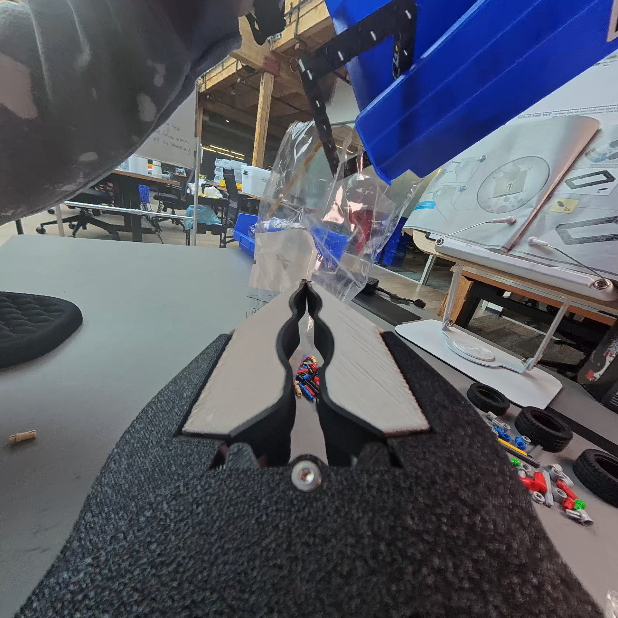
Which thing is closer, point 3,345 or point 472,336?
point 3,345

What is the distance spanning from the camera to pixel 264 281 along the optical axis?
154 millimetres

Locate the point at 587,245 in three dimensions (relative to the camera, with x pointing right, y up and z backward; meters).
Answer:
(0.318, 0.072, -0.295)

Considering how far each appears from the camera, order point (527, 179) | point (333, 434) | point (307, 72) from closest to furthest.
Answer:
point (333, 434), point (307, 72), point (527, 179)

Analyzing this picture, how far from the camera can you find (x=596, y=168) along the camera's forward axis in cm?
31.5

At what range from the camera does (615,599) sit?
158mm

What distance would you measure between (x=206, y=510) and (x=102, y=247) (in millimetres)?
696

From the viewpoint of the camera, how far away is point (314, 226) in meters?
0.153

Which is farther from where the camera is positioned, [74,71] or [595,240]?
[595,240]

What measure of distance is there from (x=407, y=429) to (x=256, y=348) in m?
0.052

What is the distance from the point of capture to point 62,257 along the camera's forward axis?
476 mm

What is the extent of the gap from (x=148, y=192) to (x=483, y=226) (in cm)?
398.7

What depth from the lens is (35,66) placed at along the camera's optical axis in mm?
181

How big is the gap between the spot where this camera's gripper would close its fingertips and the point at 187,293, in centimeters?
35.5

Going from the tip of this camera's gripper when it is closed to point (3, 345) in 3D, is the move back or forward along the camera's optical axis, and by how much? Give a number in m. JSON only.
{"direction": "forward", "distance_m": 0.072}

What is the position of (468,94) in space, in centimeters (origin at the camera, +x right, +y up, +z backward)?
(10.5, 14.1, -17.0)

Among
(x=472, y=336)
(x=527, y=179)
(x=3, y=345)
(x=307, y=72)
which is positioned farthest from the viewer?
(x=472, y=336)

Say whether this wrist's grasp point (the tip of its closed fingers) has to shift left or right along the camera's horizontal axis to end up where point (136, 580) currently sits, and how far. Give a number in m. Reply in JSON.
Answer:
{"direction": "left", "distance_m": 0.026}

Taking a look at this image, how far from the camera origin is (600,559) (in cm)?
17.8

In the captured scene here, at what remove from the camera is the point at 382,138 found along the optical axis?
0.531ft

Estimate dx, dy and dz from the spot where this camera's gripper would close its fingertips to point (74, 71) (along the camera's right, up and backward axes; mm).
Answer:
(-170, 158, -35)

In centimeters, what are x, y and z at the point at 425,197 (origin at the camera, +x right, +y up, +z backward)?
(22.0, 21.2, -49.2)

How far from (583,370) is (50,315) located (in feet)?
2.440

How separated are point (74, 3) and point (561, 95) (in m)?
0.588

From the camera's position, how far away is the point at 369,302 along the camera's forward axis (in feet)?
1.918

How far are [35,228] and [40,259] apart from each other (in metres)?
3.384

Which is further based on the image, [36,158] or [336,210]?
[36,158]
